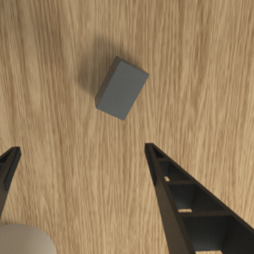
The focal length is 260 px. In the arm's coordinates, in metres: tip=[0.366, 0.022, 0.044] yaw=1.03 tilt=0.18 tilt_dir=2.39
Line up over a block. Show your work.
Block: pixel (120, 88)
Where the gripper would land: (83, 109)
Offset right in the picture ≈ 0.032 m
Offset up in the picture ≈ 0.027 m
Picture right, in the arm's axes = (cos(yaw), sin(yaw)) = (cos(1.03), sin(1.03)) = (0.515, 0.857)
Picture up, in the arm's axes = (-sin(yaw), cos(yaw)) = (-0.857, 0.515)
Move = offset right × picture right + offset up × picture up = 0.032 × (0.515, 0.857) + 0.027 × (-0.857, 0.515) = (-0.007, 0.041) m
Goal = tip + move = (0.366, 0.022) + (-0.007, 0.041) = (0.359, 0.063) m
Distance to move = √((-0.007)² + 0.041²) = 0.042 m
Lined up before moving (within 0.02 m)? 0.042 ≥ 0.02, so no
